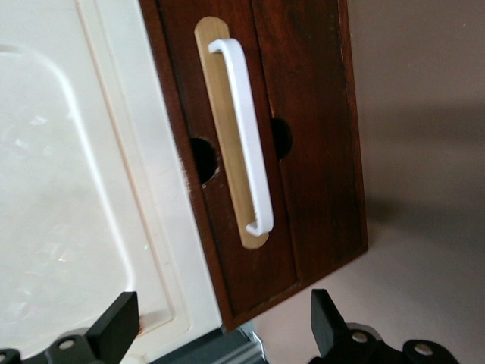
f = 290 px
Quick check: fingertips to the white handle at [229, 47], along the approach axis, how far in millimeters?
Answer: 75 mm.
For the gripper to line up with the white handle, what vertical move in the gripper's frame is needed in millimeters?
Answer: Up 143 mm.
left/right distance from the fingertips to the white handle
Answer in millimeters.
Answer: Right 2 mm.
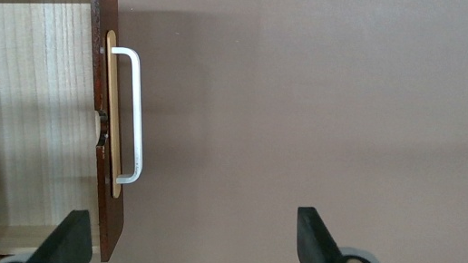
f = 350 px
Quick check: fingertips to the white handle, along the approach axis, how far in millimeters?
Answer: 263 mm.
For the gripper to line up with the white handle, what vertical move in the gripper's frame is needed in millimeters?
Answer: Up 50 mm.
left/right distance from the fingertips to the white handle
Answer in millimeters.
Answer: Left 104 mm.
